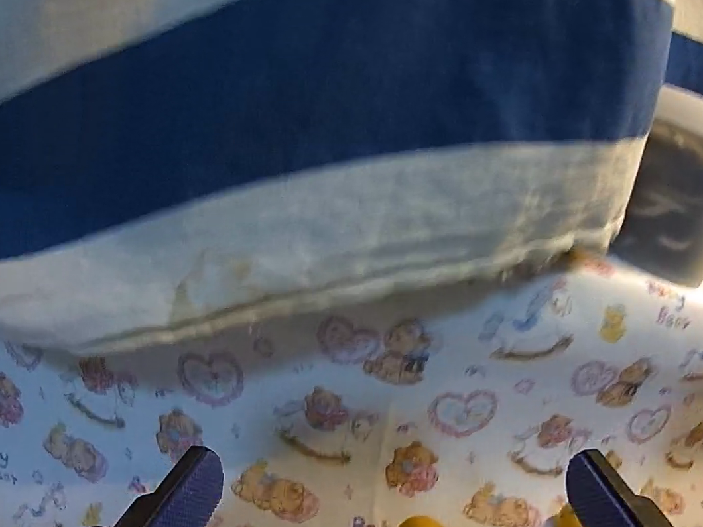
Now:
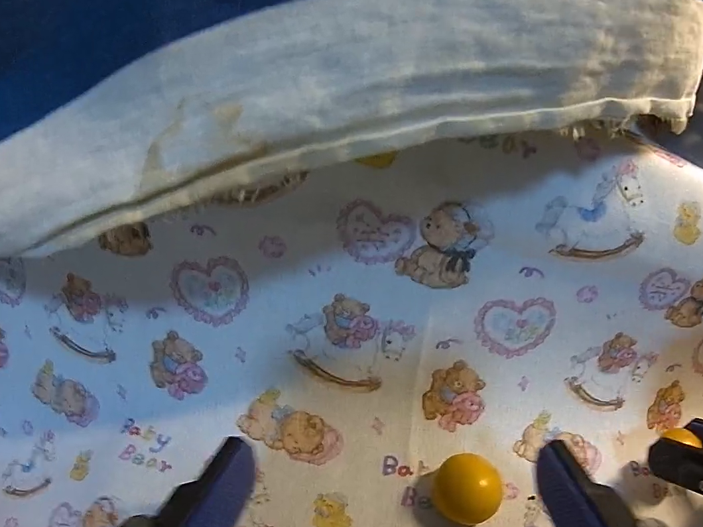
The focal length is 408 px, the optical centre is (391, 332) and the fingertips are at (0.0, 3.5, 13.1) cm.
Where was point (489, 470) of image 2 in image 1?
out of view
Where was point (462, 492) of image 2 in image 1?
out of view
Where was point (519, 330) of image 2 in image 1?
[466, 416]
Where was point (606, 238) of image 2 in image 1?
[539, 342]
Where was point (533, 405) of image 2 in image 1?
[480, 475]
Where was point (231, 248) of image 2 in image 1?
[229, 346]
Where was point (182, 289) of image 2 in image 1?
[187, 375]
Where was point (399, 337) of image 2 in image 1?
[366, 422]
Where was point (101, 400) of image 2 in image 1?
[110, 460]
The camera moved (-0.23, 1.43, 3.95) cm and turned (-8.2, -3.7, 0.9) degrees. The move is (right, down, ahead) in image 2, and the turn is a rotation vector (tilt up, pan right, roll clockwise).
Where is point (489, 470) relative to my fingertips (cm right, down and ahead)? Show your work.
Same point in image 1: out of view, so can't triangulate
Depth ≈ 15.1 cm
Right of the camera ≈ 3.8 cm
Down from the camera ≈ 5.5 cm
From the fingertips = (right, down, depth) − fingertips = (3.8, 5.5, 15.1) − (0.0, 3.5, 13.1) = (3.8, 2.0, 2.0) cm
Is that point where the fingertips would close? no
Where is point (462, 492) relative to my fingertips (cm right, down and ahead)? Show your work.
Same point in image 1: out of view, so can't triangulate
Depth ≈ 14.4 cm
Right of the camera ≈ 2.7 cm
Down from the camera ≈ 6.0 cm
From the fingertips = (right, down, depth) − fingertips = (2.7, 6.0, 14.4) − (0.0, 3.5, 13.1) = (2.7, 2.5, 1.3) cm
Is that point where the fingertips would close? no
